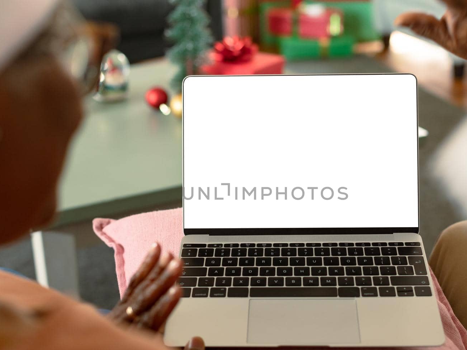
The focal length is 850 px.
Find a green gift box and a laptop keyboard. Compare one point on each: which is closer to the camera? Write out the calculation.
Green gift box: at (315, 47), depth ≈ 275.8 cm
Laptop keyboard: at (304, 270), depth ≈ 96.9 cm
Compare the depths: 96.9 < 275.8
Closer to the camera: laptop keyboard
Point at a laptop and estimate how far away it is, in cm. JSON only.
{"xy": [302, 214], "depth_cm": 100.9}
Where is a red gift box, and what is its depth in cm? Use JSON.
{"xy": [248, 66], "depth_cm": 173.4}
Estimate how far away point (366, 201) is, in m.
1.00
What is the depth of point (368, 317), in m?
0.92
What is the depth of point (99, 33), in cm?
77.9
